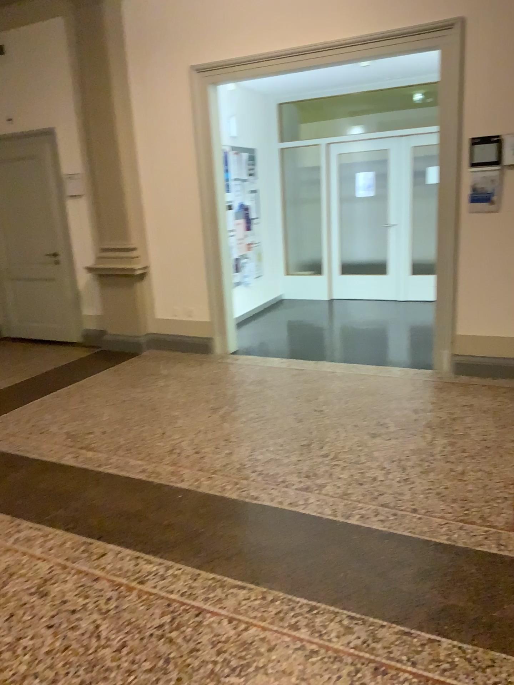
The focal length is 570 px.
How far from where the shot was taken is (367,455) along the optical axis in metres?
3.28

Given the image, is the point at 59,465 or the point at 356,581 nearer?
the point at 356,581

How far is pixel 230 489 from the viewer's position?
2.98 m

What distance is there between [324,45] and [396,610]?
3.87 metres

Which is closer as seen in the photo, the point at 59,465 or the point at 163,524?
the point at 163,524

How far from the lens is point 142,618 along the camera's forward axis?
210 centimetres

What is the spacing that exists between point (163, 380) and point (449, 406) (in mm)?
2310

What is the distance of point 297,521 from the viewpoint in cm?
265

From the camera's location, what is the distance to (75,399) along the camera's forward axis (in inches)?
177

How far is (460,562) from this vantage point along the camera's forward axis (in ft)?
7.57

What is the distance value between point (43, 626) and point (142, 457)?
137 centimetres

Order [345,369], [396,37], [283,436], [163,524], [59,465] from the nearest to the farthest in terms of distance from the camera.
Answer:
[163,524] < [59,465] < [283,436] < [396,37] < [345,369]

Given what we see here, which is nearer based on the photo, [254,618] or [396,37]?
[254,618]

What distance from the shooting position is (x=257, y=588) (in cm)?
221

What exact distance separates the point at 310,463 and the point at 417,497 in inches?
25.9

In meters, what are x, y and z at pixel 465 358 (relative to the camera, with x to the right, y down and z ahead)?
(1.66, 0.19, 4.50)

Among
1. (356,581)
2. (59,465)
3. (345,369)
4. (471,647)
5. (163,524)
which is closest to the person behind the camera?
(471,647)

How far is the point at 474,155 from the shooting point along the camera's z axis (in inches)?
165

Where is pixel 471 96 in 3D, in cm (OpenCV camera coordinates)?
(154, -170, 407)

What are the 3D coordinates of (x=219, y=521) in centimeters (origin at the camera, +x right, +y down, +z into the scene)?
(-17, 88, 269)

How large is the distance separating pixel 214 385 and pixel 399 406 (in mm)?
1500

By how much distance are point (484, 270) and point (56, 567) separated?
3566mm

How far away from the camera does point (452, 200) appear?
4.32 meters
